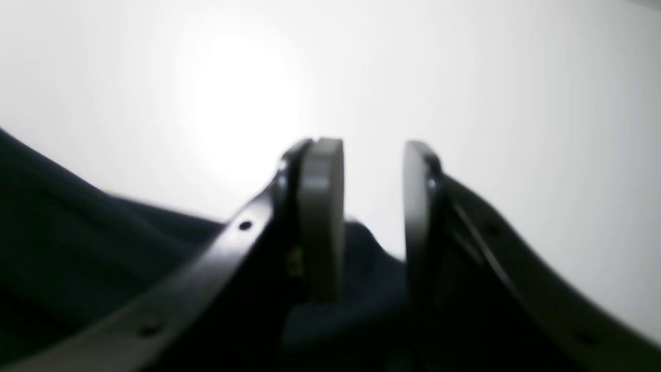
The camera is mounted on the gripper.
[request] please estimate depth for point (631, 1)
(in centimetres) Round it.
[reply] Point (631, 1) sits about 43 cm away.
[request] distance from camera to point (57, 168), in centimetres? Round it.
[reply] Roughly 31 cm from the viewpoint.
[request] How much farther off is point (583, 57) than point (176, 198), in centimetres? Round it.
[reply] By about 8 cm.
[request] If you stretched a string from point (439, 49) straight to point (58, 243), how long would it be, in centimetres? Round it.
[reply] Around 36 cm.
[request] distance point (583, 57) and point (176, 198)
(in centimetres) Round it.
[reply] About 41 cm apart.
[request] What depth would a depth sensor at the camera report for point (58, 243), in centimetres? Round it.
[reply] Close to 29 cm.
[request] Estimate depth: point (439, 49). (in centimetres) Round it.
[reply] That's 38 cm.
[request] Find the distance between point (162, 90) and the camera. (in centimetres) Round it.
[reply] 36 cm from the camera.
